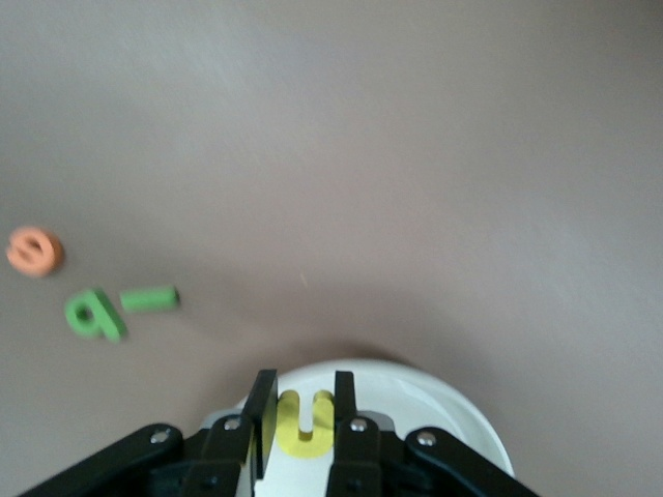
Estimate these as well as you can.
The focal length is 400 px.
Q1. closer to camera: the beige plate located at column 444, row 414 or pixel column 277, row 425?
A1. pixel column 277, row 425

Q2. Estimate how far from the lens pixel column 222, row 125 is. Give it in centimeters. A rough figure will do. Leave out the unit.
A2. 23

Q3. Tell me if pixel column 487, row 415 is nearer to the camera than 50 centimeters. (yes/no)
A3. Yes.

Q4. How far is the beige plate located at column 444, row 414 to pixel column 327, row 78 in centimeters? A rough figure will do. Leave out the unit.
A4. 21

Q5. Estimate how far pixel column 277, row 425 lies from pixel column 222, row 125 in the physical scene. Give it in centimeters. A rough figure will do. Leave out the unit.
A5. 17

